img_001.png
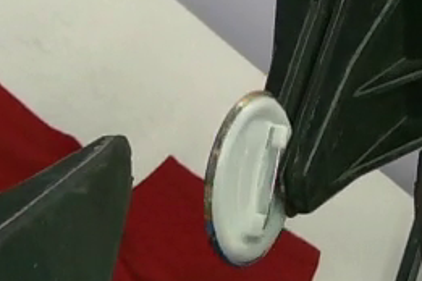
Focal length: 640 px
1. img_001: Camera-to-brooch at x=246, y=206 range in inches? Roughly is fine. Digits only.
6
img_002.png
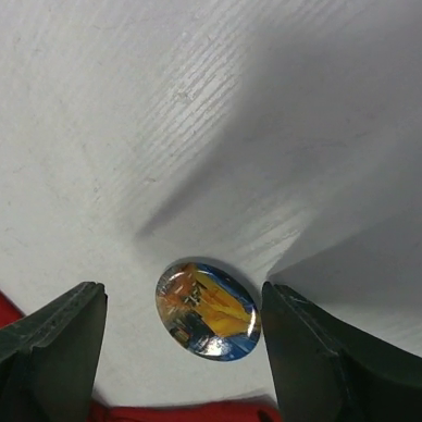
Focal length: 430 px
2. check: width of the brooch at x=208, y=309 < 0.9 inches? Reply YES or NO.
NO.
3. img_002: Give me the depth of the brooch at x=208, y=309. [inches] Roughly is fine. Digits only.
6
